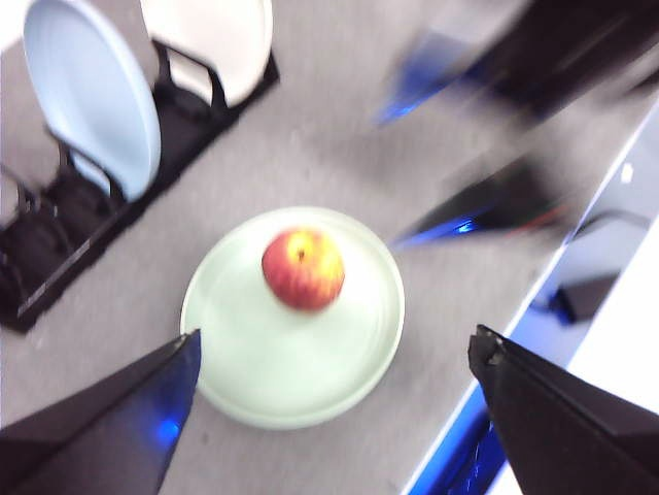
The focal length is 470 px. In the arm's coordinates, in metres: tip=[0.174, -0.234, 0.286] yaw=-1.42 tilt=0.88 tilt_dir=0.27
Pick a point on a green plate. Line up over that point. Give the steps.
Green plate: pixel (257, 381)
Going straight down, the gripper lands at: (390, 455)
Gap right in the picture ~ -0.111 m
Gap up in the picture ~ 0.060 m
Picture right, in the arm's axes = (cos(yaw), sin(yaw)) = (cos(-1.42), sin(-1.42)) = (0.150, -0.989)
Picture up, in the arm's axes = (-sin(yaw), cos(yaw)) = (0.989, 0.150)
Move = gap right * picture right + gap up * picture up = -0.111 * (0.150, -0.989) + 0.060 * (0.989, 0.150) = (0.043, 0.119) m
New position = tip + move = (0.174, -0.234) + (0.043, 0.119) = (0.217, -0.115) m
Distance to move = sqrt(0.043**2 + 0.119**2) = 0.127 m
Lined up before moving (within 0.02 m)? 0.127 >= 0.02, so no
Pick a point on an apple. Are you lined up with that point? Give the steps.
Apple: pixel (304, 268)
Going straight down, the gripper lands at: (390, 455)
Gap right in the picture ~ -0.056 m
Gap up in the picture ~ 0.131 m
Picture right, in the arm's axes = (cos(yaw), sin(yaw)) = (cos(-1.42), sin(-1.42)) = (0.150, -0.989)
Picture up, in the arm's axes = (-sin(yaw), cos(yaw)) = (0.989, 0.150)
Move = gap right * picture right + gap up * picture up = -0.056 * (0.150, -0.989) + 0.131 * (0.989, 0.150) = (0.121, 0.075) m
New position = tip + move = (0.174, -0.234) + (0.121, 0.075) = (0.295, -0.159) m
Distance to move = sqrt(0.121**2 + 0.075**2) = 0.142 m
Lined up (within 0.02 m)? 0.142 >= 0.02, so no
